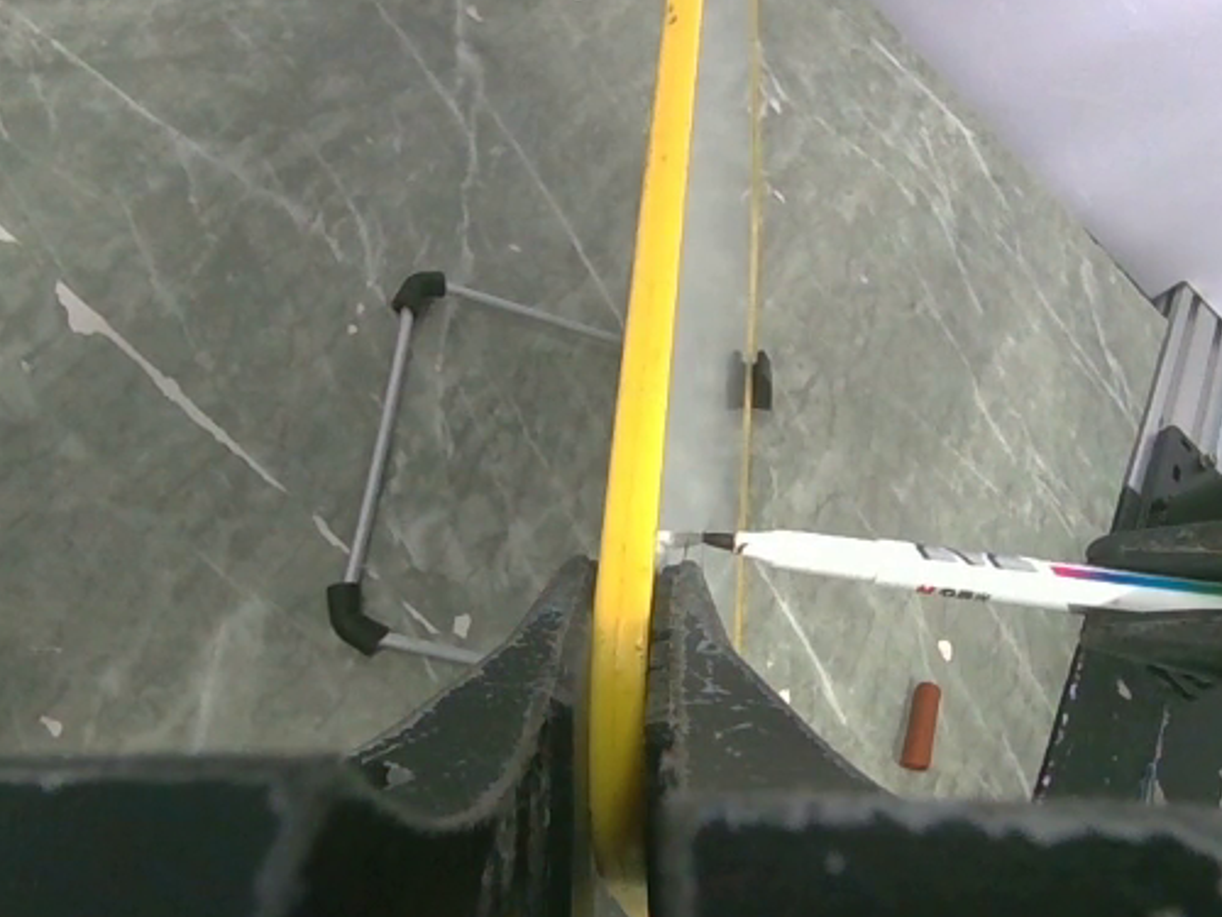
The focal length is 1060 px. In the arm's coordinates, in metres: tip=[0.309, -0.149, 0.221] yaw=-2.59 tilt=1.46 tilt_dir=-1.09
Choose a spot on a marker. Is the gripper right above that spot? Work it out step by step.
Marker: at (1013, 575)
Where the gripper would land: (271, 846)
Offset right in the picture ≈ 0.092 m
Offset up in the picture ≈ 0.028 m
Picture right, in the arm's axes = (cos(yaw), sin(yaw)) = (cos(-2.59), sin(-2.59)) = (-0.852, -0.524)
Picture up, in the arm's axes = (-sin(yaw), cos(yaw)) = (0.524, -0.852)
Move = offset right · picture right + offset up · picture up = 0.092 · (-0.852, -0.524) + 0.028 · (0.524, -0.852) = (-0.064, -0.072) m
New position = tip + move = (0.309, -0.149) + (-0.064, -0.072) = (0.245, -0.221) m
Distance to move = √((-0.064)² + (-0.072)²) = 0.096 m
Lined up (within 0.02 m)? 0.096 ≥ 0.02, so no
